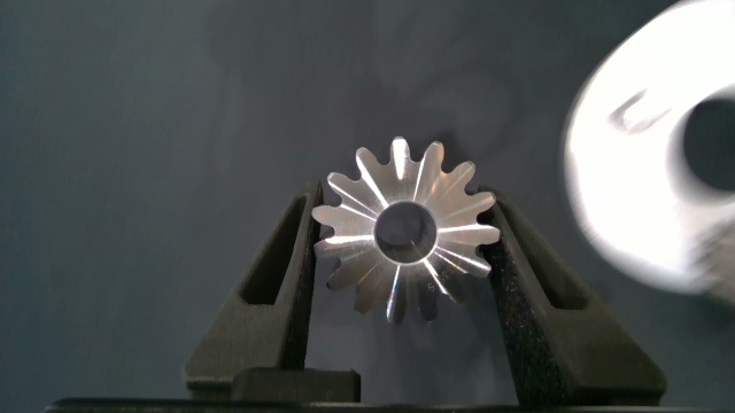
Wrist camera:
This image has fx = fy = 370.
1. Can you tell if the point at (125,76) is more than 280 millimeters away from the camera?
no
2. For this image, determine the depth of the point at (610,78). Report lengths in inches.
~7.1 inches
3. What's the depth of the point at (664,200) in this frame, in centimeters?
~18.3 centimeters
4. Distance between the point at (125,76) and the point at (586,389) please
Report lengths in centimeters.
~23.9 centimeters
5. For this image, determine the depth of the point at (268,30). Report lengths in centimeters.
~19.1 centimeters
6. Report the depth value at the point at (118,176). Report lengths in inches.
~8.1 inches
